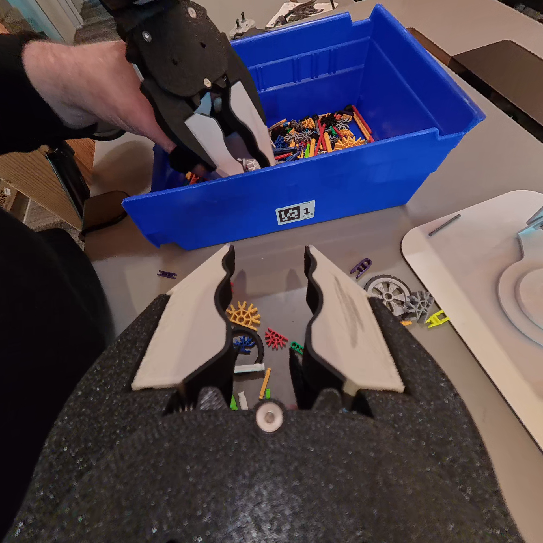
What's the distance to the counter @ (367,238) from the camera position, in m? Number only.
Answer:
0.252
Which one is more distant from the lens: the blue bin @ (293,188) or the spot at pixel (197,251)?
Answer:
spot at pixel (197,251)
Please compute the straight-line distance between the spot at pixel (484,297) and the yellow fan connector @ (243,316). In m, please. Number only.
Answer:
0.224
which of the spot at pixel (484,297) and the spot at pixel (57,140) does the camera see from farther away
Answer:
spot at pixel (57,140)
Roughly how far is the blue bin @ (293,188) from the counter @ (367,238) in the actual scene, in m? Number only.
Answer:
0.107
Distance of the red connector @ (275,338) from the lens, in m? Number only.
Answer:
0.217
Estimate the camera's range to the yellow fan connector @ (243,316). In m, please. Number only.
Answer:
0.227
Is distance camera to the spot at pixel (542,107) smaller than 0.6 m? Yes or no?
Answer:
yes
